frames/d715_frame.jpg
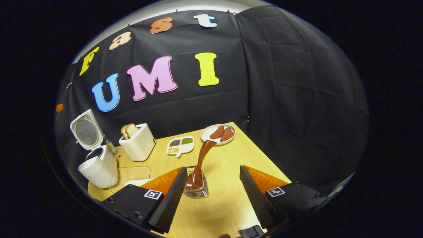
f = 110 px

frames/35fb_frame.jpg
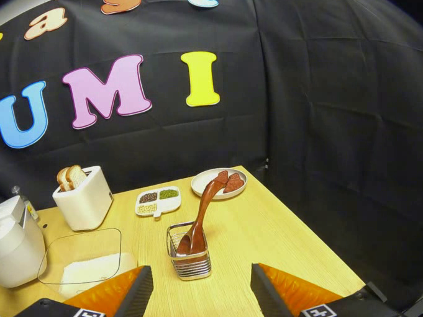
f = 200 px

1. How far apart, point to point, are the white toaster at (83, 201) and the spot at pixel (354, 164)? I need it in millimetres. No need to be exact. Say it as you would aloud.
nine hundred forty-five millimetres
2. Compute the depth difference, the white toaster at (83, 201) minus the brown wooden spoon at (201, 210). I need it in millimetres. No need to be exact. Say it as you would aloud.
one hundred sixteen millimetres
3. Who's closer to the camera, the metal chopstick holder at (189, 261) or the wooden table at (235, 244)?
the metal chopstick holder
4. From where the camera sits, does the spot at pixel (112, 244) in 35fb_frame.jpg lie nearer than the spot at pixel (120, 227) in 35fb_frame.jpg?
yes
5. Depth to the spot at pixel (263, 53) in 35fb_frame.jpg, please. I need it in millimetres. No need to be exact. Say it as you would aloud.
eight hundred seventy-two millimetres
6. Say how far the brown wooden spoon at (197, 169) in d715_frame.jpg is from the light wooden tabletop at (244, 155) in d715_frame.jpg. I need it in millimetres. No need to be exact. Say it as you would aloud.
two hundred twenty-five millimetres
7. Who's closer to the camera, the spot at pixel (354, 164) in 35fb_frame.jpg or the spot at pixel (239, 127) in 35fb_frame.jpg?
the spot at pixel (354, 164) in 35fb_frame.jpg
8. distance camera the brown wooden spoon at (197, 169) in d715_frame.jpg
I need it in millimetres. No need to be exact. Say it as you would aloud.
two hundred seventy-two millimetres
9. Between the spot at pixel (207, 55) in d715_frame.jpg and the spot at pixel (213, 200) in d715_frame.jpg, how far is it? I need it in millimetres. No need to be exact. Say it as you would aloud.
nine hundred nineteen millimetres
